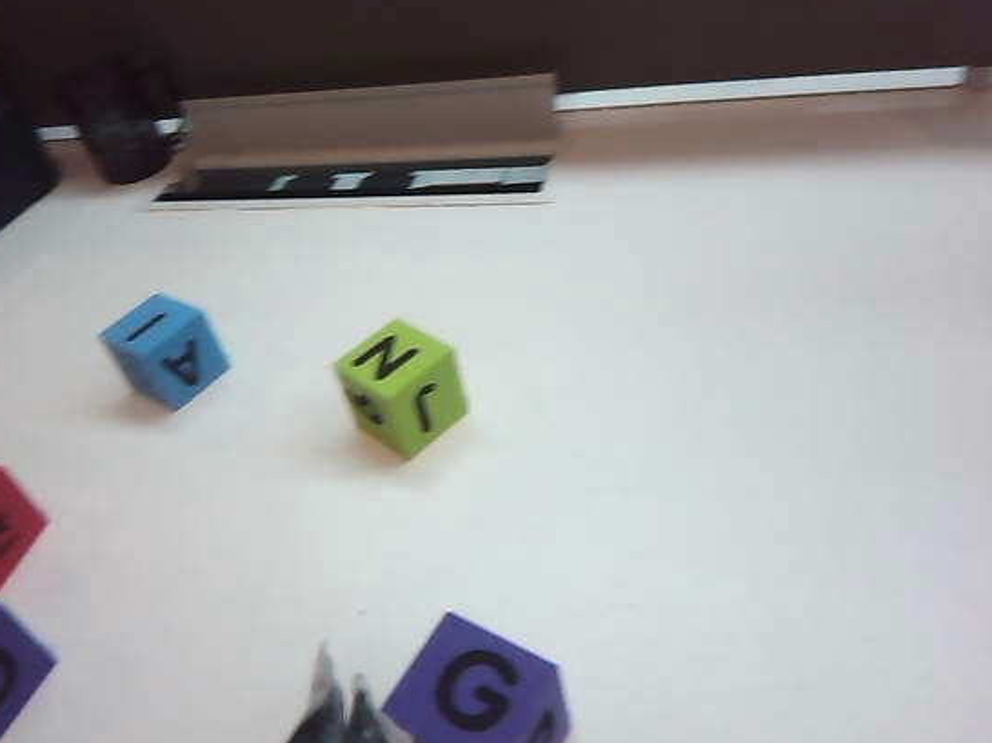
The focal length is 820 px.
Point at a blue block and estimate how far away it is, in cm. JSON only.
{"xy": [162, 344], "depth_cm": 52.1}
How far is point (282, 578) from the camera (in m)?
0.429
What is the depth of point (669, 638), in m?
0.363
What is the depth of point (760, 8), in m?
0.637
